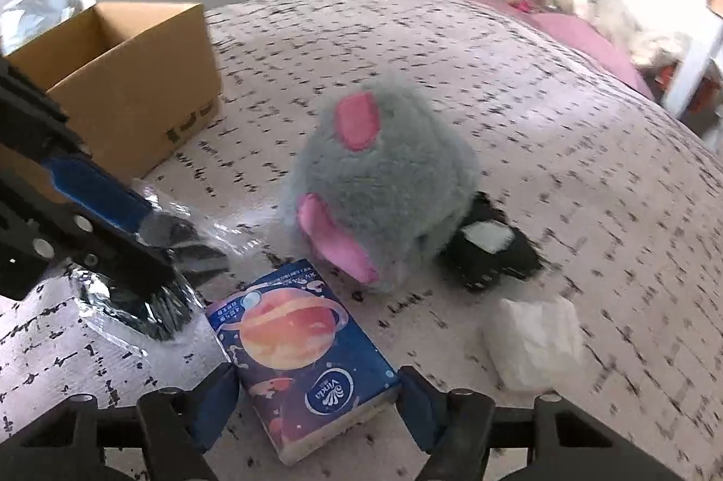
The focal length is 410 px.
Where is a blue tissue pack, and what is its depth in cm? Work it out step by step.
Location: (312, 376)
Opposite edges: (244, 388), (358, 326)
Apparent size = √((358 − 244)² + (388 − 326)²) = 130 px
Actual size ≈ 4.4 cm
Depth = focal length × actual size ÷ apparent size = 410 × 4.4 ÷ 130 = 13.9 cm
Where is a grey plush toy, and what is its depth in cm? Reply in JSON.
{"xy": [383, 180], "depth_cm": 15.1}
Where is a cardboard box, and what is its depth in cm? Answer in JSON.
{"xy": [133, 74], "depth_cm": 21.6}
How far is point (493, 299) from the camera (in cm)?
20.7
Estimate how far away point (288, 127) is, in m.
0.31
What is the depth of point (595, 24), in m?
0.52
